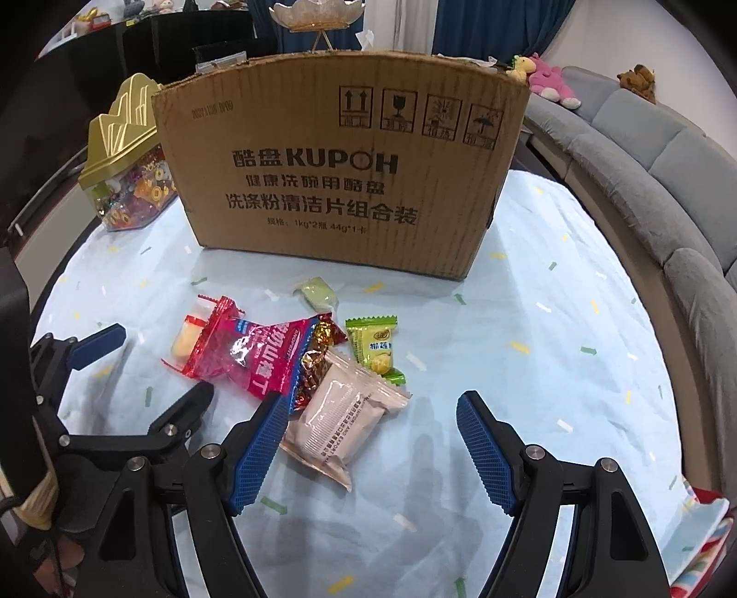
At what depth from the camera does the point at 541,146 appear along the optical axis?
1107 mm

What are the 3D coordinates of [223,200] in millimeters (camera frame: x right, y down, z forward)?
(-108, -84, 173)

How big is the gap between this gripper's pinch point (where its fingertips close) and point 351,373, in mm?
19

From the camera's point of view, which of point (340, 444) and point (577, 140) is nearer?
point (340, 444)

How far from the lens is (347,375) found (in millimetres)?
140

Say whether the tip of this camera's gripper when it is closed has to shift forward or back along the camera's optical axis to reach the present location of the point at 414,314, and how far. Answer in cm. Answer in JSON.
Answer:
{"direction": "forward", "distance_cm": 6.1}

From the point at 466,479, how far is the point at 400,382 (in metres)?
0.068

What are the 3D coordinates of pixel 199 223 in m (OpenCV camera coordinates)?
(-0.143, -0.077, 0.195)

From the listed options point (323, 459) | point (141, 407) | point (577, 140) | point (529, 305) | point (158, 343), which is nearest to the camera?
point (323, 459)

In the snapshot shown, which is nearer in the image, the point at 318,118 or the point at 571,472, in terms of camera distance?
the point at 571,472

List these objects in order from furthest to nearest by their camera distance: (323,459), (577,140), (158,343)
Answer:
(577,140), (158,343), (323,459)

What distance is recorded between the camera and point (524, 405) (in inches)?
6.05

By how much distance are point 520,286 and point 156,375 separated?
285mm

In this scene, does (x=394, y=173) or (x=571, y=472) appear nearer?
(x=571, y=472)

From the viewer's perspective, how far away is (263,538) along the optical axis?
0.105m

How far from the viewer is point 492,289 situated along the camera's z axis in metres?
0.207

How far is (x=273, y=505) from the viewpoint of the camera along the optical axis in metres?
0.117

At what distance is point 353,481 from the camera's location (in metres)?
0.129

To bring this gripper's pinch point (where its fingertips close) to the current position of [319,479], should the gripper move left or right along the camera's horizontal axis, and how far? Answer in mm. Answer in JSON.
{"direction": "left", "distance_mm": 29}

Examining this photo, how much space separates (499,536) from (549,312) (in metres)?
0.168

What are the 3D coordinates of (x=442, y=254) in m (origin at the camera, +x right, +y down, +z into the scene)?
(0.048, -0.043, 0.189)

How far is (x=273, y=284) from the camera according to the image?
0.657 feet

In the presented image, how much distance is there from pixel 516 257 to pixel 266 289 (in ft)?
0.701

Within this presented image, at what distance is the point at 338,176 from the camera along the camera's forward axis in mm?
150

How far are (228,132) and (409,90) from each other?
10.7 centimetres

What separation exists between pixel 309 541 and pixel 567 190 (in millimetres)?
514

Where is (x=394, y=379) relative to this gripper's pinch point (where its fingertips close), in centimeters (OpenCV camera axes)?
(1.1, -0.2, 2.5)
